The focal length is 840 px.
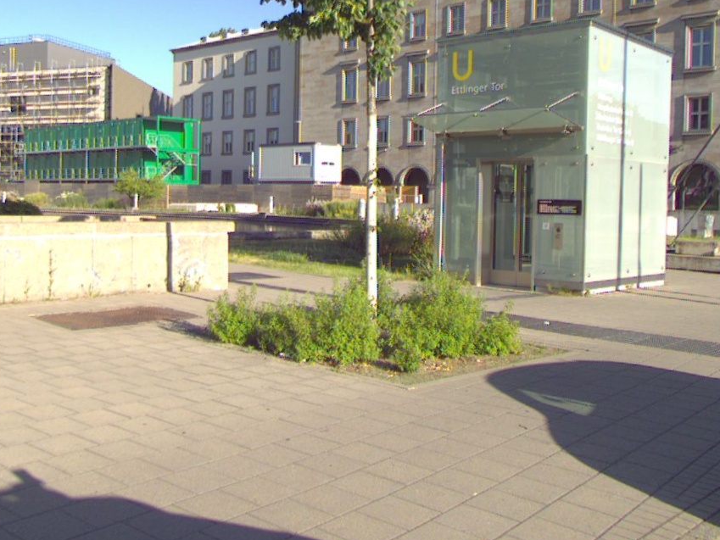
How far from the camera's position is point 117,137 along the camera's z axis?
75817 mm

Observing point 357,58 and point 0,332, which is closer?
point 0,332

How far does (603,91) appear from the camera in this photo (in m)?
13.9

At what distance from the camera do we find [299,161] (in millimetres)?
63511

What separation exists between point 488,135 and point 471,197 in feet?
3.56

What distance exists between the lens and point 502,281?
15.4 metres

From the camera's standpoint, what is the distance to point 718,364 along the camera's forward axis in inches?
325

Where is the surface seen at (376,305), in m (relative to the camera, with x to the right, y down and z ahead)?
(0.14, 0.33, 8.57)

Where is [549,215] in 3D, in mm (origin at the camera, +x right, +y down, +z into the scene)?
(3038, -872, 14445)

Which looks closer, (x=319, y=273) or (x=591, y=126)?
(x=591, y=126)

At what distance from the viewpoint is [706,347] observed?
9062 millimetres

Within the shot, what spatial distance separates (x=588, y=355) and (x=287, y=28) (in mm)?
4216

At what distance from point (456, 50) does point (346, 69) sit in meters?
60.7

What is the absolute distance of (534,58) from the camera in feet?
47.2

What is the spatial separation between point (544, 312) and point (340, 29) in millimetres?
4904

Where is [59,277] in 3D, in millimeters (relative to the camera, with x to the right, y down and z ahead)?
(-3667, 102, 9911)

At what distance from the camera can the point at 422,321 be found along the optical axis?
7.91 meters

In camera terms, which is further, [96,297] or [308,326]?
[96,297]

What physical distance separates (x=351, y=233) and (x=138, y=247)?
9.23 m

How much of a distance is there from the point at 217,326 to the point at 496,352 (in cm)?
264

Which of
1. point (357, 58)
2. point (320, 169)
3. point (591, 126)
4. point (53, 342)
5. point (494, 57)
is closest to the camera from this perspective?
point (53, 342)

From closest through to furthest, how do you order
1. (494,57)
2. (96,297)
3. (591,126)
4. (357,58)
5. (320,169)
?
(96,297)
(591,126)
(494,57)
(320,169)
(357,58)

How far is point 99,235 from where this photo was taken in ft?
33.8
